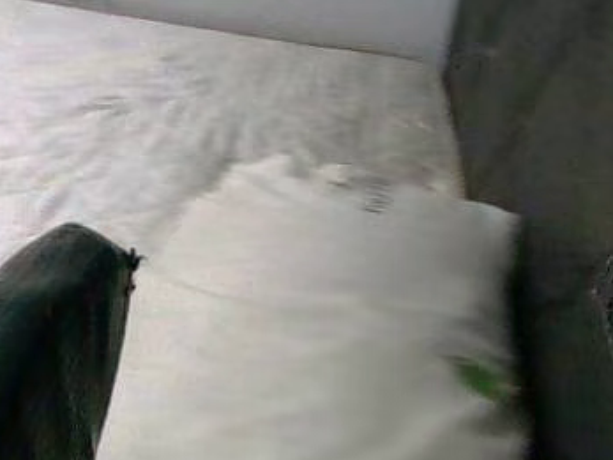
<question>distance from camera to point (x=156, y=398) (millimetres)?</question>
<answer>About 409 millimetres</answer>
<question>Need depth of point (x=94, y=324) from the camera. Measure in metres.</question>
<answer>About 0.085 metres</answer>
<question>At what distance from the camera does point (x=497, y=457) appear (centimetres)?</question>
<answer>About 41.0 centimetres</answer>
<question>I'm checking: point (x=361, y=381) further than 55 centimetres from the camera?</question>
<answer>Nope</answer>
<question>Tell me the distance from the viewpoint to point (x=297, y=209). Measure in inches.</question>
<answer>About 23.8 inches</answer>
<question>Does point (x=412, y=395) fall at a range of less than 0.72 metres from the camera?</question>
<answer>Yep</answer>
